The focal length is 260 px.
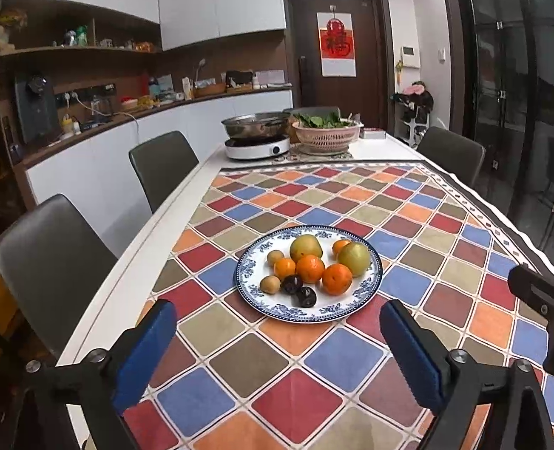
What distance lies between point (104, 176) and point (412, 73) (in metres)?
2.57

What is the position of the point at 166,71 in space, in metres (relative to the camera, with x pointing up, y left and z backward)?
(1.431, 1.024, -1.965)

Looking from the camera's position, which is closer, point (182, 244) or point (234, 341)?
point (234, 341)

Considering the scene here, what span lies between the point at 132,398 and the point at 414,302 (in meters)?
0.35

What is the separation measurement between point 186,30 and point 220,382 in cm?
228.7

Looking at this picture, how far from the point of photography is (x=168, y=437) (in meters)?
0.18

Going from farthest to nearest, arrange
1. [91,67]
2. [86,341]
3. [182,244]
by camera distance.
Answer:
[91,67]
[182,244]
[86,341]

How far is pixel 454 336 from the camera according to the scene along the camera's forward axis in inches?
9.88

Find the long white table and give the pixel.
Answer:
[140, 247]

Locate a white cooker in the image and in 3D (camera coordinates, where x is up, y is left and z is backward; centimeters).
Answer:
(257, 140), at (30.6, 7.1, -91.6)

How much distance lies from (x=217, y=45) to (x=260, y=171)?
1.80m

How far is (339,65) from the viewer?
2.12 meters

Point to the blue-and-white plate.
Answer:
(360, 293)

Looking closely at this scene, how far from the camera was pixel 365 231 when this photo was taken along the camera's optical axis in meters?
0.48

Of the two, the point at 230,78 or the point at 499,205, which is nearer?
the point at 499,205

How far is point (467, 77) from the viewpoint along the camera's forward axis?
53.05 inches

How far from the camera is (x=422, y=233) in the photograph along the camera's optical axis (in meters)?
0.45

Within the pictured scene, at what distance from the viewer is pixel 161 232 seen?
544mm

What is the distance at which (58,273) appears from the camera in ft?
1.87

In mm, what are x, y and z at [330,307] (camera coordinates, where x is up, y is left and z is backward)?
(-105, -68, -318)
